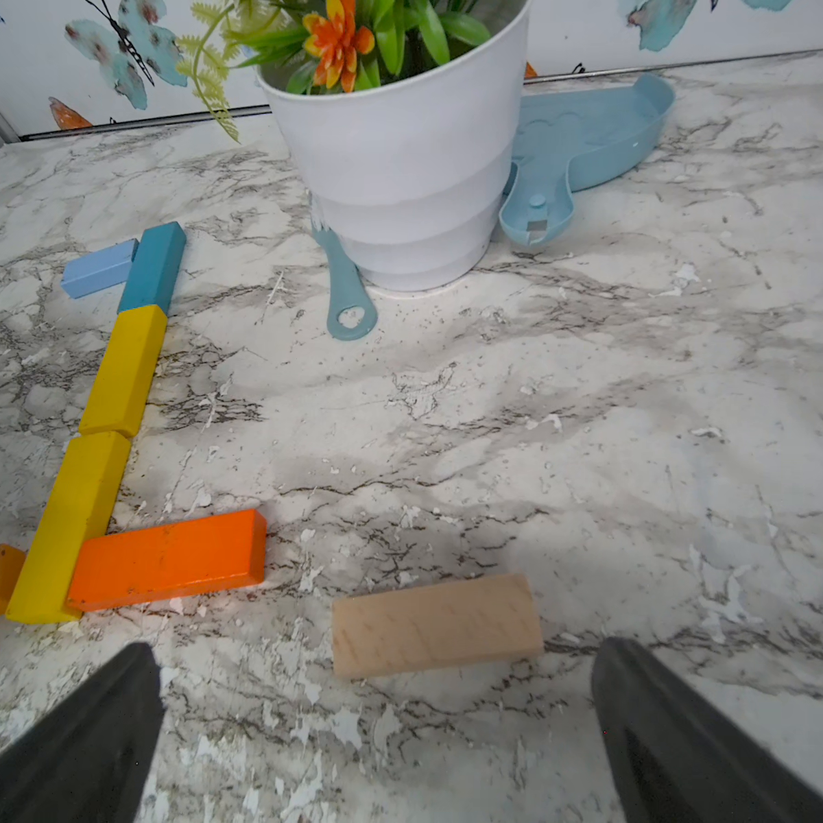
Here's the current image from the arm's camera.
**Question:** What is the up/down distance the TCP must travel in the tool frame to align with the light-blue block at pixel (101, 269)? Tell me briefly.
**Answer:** Around 19 millimeters up, I think.

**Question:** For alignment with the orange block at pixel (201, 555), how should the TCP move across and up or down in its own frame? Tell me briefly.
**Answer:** Move the gripper 74 millimeters left and 58 millimeters down.

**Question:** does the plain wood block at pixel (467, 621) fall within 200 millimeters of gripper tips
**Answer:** yes

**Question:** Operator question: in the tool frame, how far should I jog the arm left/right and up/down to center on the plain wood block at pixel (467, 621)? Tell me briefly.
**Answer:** Go 35 millimeters right and 51 millimeters down.

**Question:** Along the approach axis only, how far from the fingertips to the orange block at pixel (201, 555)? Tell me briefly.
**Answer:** The orange block at pixel (201, 555): 92 millimeters.

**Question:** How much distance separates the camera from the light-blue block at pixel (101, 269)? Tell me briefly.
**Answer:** It's roughly 351 millimeters from the lens.

